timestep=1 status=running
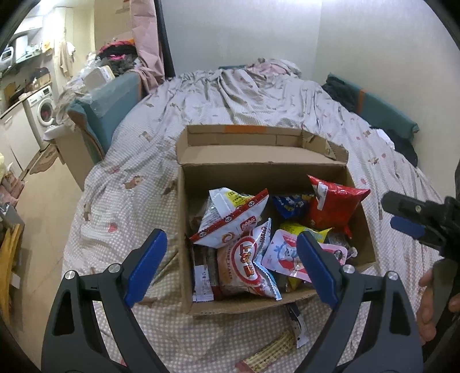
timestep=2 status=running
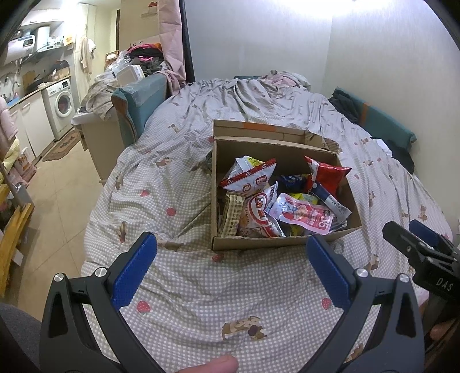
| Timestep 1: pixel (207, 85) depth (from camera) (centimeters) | 99.9 |
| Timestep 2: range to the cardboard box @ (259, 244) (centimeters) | 26.1 |
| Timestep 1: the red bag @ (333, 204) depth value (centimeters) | 21.7 |
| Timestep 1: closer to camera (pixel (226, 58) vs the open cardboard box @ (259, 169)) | open cardboard box @ (259, 169) |
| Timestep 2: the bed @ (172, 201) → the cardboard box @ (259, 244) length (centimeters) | 20.9 |
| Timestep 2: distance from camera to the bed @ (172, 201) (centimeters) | 37.0 |
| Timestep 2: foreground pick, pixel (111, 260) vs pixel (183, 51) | pixel (111, 260) |
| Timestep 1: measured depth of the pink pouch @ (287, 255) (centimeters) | 21.3 |
